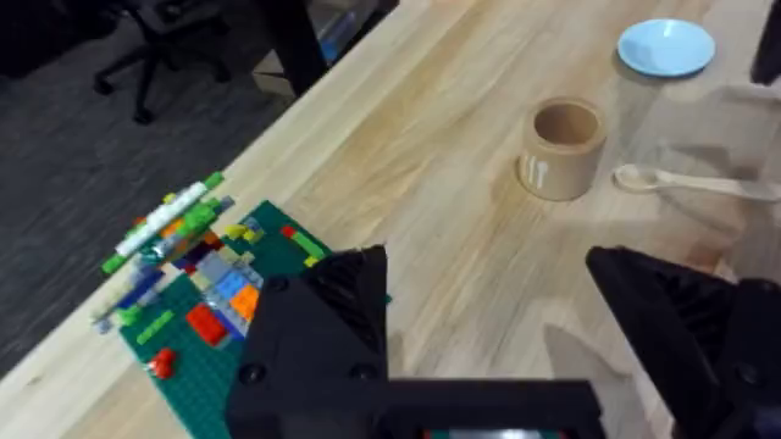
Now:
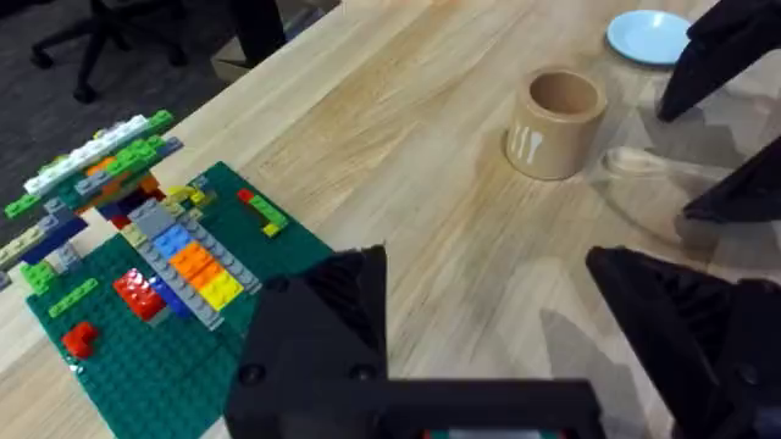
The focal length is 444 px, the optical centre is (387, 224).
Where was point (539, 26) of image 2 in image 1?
[552, 44]
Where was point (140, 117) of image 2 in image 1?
[199, 183]
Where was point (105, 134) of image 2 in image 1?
[174, 201]
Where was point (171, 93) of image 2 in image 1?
[218, 108]
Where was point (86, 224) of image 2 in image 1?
[163, 273]
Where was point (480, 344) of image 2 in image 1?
[496, 358]
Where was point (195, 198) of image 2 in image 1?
[247, 236]
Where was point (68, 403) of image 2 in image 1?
[158, 415]
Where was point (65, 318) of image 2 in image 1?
[150, 345]
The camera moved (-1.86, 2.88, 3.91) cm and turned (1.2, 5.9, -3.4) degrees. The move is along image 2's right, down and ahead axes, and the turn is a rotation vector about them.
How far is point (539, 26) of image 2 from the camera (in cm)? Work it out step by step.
Match in image 1: (552, 44)
Lens distortion: small
With the camera's turn undone = (552, 44) rotated by (-1.2, -5.9, 3.4) degrees = (510, 69)
Shift in y = 69 − 26 = 43 px
Pixels from centre = 69 − 224 = -155 px
Depth = (focal length × move down − pixels from centre × move ahead) ÷ shift = (444 × 2.88 − (-155) × 3.91) ÷ 43 = (1278.72 − (-606.05)) ÷ 43 = 1884.77 ÷ 43 = 43.8 cm
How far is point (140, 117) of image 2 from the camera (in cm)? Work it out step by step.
Match in image 1: (199, 183)
Lens distortion: small
With the camera's turn undone = (199, 183) rotated by (-1.2, -5.9, 3.4) degrees = (146, 178)
Shift in y = 178 − 117 = 61 px
Pixels from centre = 178 − 224 = -46 px
Depth = (focal length × move down − pixels from centre × move ahead) ÷ shift = (444 × 2.88 − (-46) × 3.91) ÷ 61 = (1278.72 − (-179.86)) ÷ 61 = 1458.58 ÷ 61 = 23.9 cm
